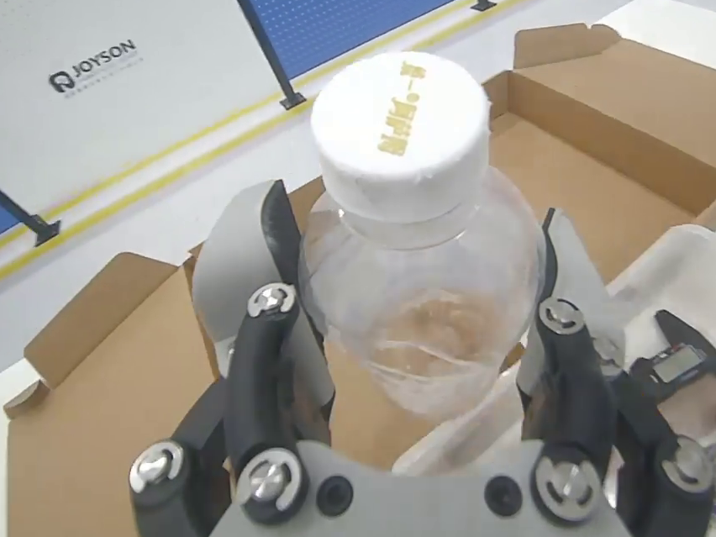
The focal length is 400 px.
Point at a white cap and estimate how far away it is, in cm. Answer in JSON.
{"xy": [402, 124], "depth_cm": 7.7}
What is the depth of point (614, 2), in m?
2.270
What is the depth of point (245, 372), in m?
0.080
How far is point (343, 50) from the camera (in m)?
2.434
